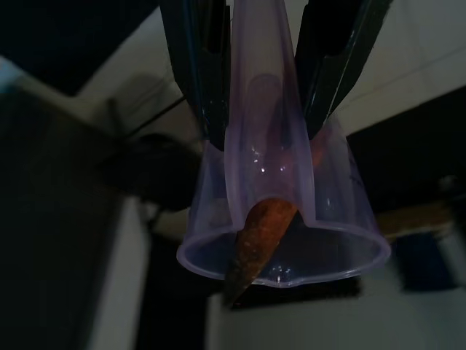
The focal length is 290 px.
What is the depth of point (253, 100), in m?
0.091
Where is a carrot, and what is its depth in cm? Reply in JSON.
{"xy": [256, 241], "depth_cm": 12.2}
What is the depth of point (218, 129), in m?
0.085
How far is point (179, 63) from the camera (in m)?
0.070
